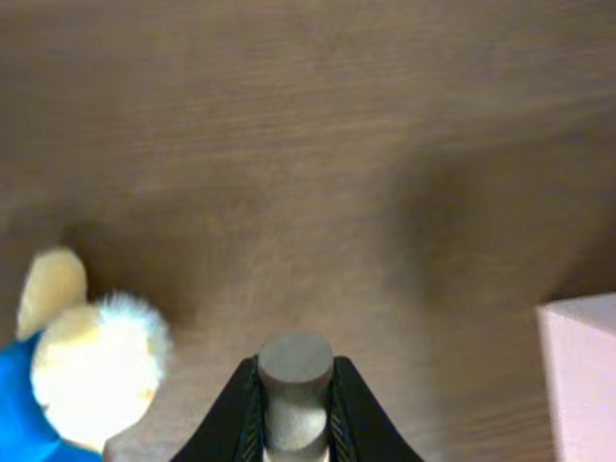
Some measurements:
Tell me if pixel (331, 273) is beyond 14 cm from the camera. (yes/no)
yes
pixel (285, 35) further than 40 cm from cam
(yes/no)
no
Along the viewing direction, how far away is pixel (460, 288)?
21.4 cm
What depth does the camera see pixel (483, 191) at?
21.3 cm
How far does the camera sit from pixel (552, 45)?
21.1 cm
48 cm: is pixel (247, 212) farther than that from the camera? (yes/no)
no
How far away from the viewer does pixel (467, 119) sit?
21.2 cm
